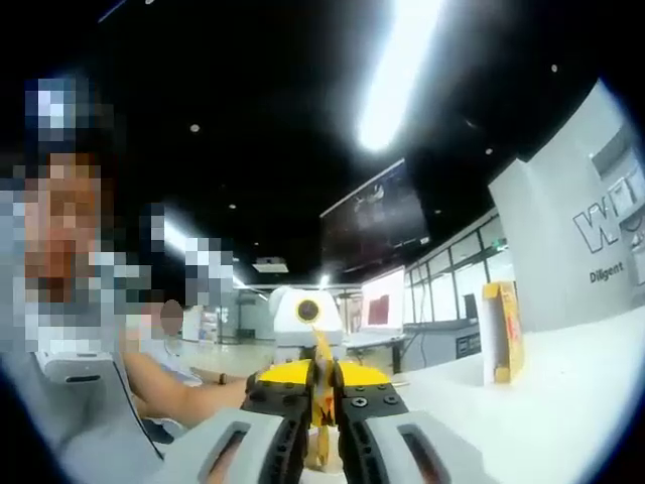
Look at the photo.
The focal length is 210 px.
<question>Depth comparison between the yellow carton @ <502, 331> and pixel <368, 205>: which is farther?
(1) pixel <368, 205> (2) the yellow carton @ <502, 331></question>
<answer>(1)</answer>
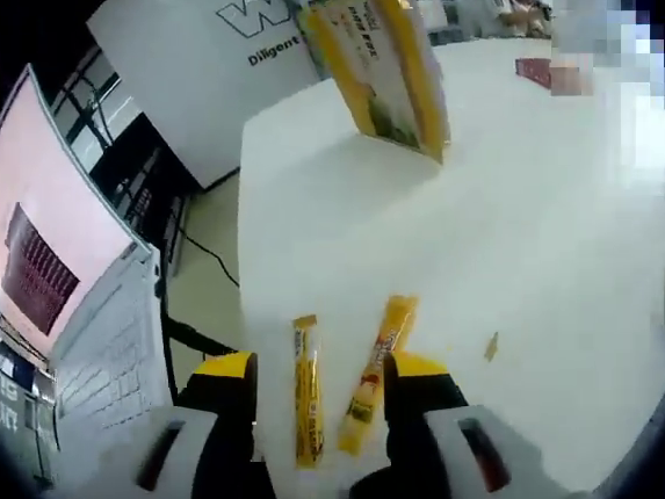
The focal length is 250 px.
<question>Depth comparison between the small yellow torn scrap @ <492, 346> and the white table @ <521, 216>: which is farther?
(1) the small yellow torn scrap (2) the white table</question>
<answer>(2)</answer>
